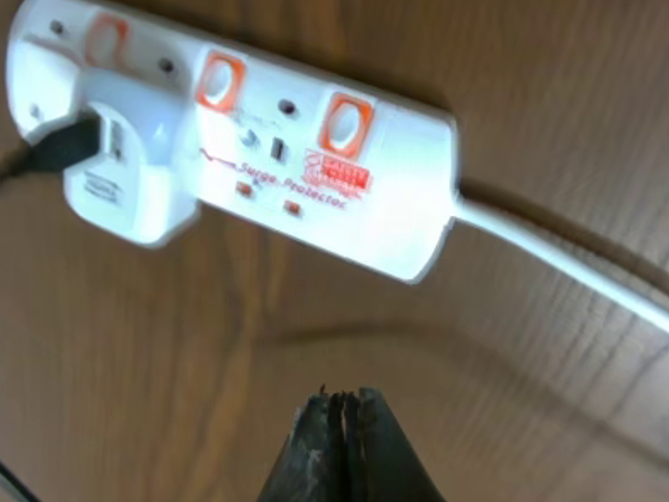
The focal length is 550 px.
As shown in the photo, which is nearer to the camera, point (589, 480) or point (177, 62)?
point (177, 62)

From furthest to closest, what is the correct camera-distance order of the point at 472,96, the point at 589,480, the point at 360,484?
the point at 589,480
the point at 472,96
the point at 360,484

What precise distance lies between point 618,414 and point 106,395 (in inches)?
11.78

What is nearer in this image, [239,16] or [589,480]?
[239,16]

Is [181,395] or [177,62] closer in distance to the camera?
[177,62]

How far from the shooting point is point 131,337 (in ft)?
1.083

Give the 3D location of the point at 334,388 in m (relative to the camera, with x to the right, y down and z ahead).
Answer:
(0.000, 0.073, 0.294)

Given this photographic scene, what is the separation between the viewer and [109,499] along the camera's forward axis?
1.352 ft

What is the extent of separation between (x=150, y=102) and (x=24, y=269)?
199mm

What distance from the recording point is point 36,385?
383mm

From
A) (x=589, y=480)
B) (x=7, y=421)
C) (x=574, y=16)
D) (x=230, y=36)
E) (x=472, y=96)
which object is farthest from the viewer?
(x=7, y=421)

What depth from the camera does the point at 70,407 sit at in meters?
0.380

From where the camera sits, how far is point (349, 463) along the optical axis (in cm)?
7.2

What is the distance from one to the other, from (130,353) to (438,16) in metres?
0.258

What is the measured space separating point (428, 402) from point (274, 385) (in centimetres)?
8.5

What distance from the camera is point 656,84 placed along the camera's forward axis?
188 mm

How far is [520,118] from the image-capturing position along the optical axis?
20.7cm

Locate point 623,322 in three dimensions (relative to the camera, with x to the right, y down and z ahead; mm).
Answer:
(118, 29, 228)

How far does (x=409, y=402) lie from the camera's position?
0.281 m

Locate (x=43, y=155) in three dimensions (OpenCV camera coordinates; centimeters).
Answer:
(-9.8, -3.2, 18.2)

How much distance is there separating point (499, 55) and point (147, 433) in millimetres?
311

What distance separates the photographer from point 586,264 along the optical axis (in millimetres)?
210
